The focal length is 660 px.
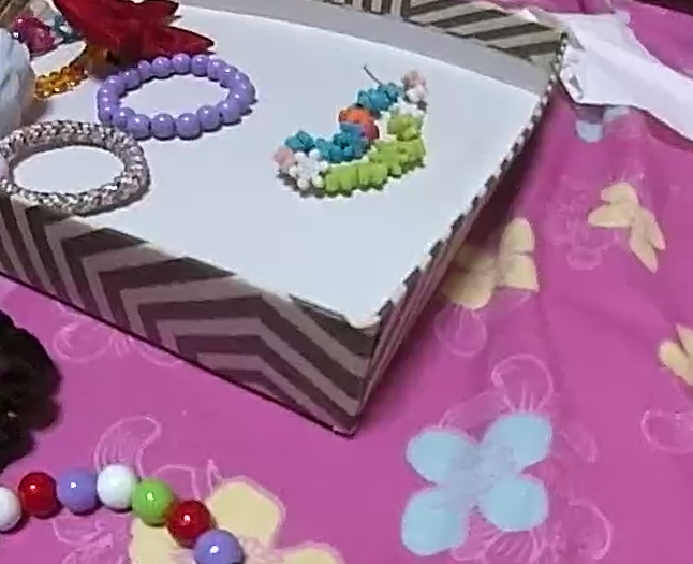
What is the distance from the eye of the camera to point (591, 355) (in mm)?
175

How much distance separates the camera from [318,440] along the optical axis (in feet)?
0.488

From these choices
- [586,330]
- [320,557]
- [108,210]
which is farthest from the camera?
[108,210]

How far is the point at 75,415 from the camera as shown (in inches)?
5.80

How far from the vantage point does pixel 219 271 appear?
13.1cm

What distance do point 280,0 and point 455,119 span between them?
130mm

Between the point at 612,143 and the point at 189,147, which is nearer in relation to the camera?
the point at 189,147

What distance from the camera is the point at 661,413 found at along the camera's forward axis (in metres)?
0.163

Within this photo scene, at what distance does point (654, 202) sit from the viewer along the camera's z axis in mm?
242

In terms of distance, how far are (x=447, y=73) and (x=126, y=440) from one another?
0.235 m

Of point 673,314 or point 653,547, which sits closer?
point 653,547

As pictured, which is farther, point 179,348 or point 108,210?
point 108,210

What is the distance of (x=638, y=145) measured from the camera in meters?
0.259

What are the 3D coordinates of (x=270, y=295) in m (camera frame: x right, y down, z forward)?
(-0.015, 0.003, 0.128)

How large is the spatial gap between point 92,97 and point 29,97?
0.033m

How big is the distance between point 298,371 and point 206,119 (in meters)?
0.137

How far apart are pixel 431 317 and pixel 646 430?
6.7cm

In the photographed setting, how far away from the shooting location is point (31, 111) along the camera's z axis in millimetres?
256

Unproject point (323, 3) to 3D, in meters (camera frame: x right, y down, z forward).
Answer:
(-0.008, -0.147, 0.323)

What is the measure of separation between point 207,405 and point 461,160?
143 mm

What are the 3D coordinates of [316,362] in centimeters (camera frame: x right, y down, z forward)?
(-0.6, 1.7, 13.5)

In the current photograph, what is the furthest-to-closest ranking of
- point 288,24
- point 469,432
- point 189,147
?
point 288,24 > point 189,147 > point 469,432

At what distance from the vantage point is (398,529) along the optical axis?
134 mm
